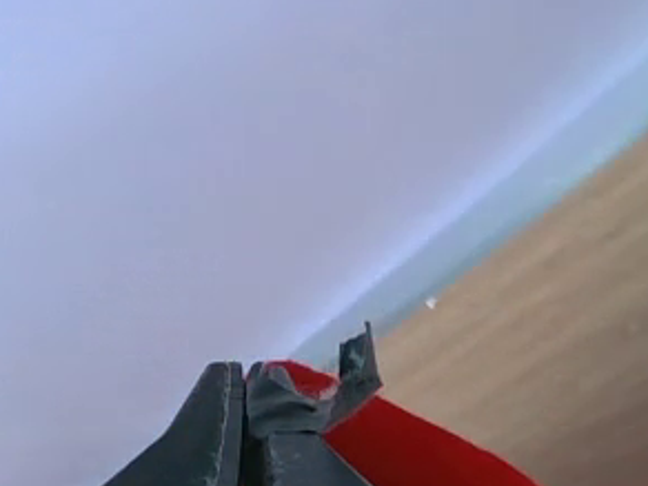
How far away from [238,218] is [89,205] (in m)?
0.07

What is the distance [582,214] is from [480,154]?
0.06 meters

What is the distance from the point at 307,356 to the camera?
54.7 cm

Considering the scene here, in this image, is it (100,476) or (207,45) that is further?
(100,476)

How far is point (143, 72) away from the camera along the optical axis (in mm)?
321

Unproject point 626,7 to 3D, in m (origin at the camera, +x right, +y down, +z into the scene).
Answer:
(0.116, -0.091, 0.348)

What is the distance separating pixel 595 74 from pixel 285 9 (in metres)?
0.14

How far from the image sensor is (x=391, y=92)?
1.182 feet

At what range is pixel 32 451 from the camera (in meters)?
0.62

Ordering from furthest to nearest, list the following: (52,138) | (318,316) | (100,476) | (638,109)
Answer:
(100,476), (318,316), (638,109), (52,138)

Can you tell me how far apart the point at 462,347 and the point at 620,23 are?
161 millimetres

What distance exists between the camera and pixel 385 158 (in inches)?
15.72

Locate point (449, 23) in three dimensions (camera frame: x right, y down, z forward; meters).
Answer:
(0.046, -0.082, 0.334)

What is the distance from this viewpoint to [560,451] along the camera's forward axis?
14.46 inches

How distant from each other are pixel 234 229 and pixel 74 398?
8.20 inches

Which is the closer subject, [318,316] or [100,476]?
[318,316]

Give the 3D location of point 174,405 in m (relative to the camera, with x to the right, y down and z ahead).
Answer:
(-0.106, 0.114, 0.600)

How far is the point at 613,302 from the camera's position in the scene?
0.36m

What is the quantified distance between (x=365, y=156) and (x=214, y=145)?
0.07 meters

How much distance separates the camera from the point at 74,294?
446mm

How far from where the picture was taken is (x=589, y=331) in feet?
1.19

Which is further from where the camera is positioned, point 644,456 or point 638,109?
point 638,109

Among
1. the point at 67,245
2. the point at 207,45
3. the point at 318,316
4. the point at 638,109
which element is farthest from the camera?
the point at 318,316
